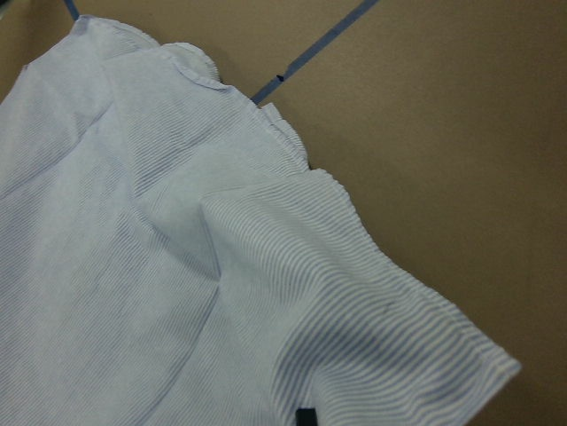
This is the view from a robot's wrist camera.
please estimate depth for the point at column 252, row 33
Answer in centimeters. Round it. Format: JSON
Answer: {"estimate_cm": 36}
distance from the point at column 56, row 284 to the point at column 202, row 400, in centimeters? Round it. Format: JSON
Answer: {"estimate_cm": 17}
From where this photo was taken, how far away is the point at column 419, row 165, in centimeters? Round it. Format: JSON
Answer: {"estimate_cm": 27}
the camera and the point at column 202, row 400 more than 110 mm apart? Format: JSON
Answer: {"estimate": true}
